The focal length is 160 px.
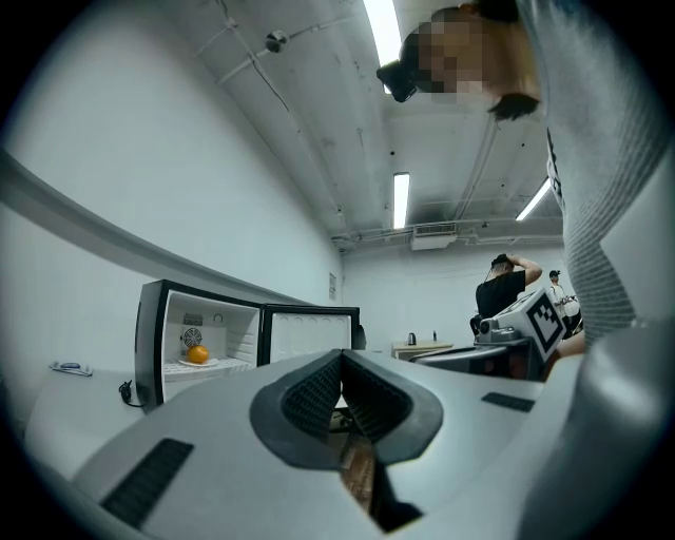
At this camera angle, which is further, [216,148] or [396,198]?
[396,198]

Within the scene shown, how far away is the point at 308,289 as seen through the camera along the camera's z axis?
239.1 centimetres

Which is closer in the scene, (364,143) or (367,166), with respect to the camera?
(364,143)

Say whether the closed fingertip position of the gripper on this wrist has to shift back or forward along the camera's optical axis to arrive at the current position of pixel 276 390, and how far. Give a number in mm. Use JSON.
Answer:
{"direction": "back", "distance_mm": 52}

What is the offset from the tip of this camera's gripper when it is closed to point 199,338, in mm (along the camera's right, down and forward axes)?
(-598, 236, 411)

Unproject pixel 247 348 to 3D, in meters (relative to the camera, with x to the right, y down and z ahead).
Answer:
(-0.396, 0.341, 0.596)

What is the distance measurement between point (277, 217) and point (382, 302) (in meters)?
2.765

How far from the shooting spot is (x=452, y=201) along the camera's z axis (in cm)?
269.1

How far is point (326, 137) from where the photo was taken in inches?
69.61

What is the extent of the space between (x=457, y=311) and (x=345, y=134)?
3807 mm

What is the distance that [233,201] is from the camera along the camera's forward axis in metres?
1.194

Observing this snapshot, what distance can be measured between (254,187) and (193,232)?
856 mm

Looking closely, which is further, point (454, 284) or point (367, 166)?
point (454, 284)

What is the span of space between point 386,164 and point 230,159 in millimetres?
2076

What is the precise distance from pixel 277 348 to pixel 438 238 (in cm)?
349.2

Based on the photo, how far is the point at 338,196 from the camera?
262.4cm

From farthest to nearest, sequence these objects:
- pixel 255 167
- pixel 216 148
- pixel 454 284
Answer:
pixel 454 284
pixel 255 167
pixel 216 148

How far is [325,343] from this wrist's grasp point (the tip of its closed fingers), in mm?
589

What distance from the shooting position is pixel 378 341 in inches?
127.94

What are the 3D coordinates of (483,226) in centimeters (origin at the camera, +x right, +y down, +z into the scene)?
(292.1, -89.1, 249.7)

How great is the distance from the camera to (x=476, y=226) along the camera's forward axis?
9.332 feet

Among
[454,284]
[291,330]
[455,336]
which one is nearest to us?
[291,330]

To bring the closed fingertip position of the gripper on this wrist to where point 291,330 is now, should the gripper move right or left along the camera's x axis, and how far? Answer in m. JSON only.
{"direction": "left", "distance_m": 0.205}

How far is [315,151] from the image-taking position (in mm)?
1815

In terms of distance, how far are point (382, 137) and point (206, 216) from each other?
7.331ft

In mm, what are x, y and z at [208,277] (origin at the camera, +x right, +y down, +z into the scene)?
(-1003, 59, 1027)

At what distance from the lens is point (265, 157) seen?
1.592 m
